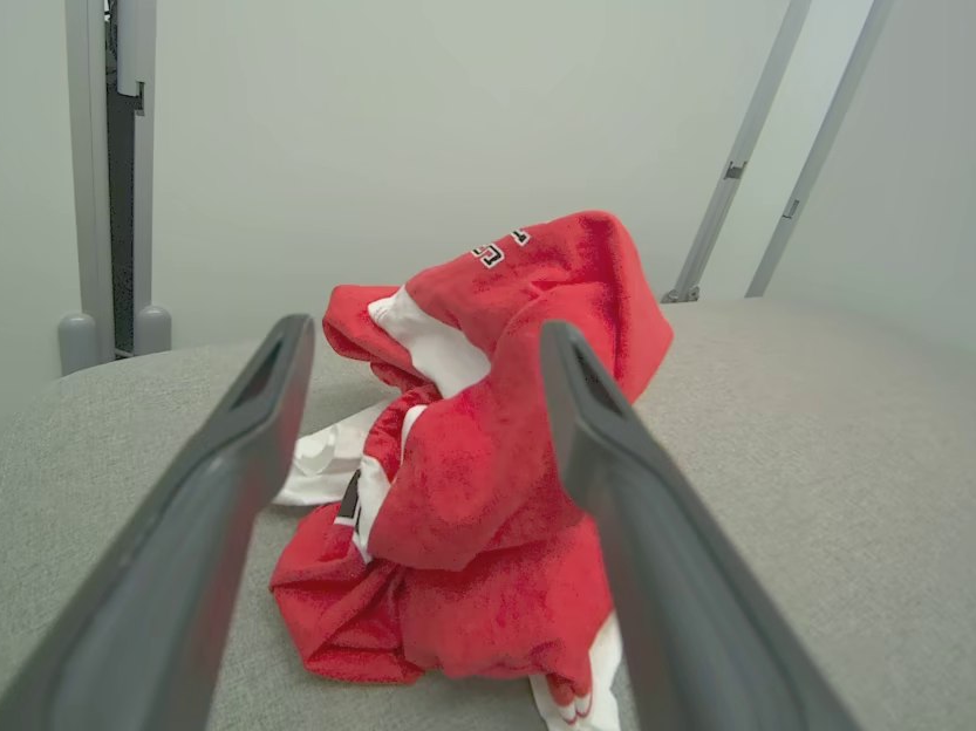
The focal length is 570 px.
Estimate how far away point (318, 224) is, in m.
0.74
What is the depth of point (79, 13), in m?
0.52
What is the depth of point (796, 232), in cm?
108.1
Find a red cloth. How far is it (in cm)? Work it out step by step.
Position in the image: (478, 600)
Endpoints: (429, 669), (517, 231)
Apparent size = √((517 - 429)² + (669 - 231)²) = 447 px
True size ≈ 16.1 cm
Depth = focal length × true size / apparent size = 570 × 16.1 / 447 = 20.5 cm
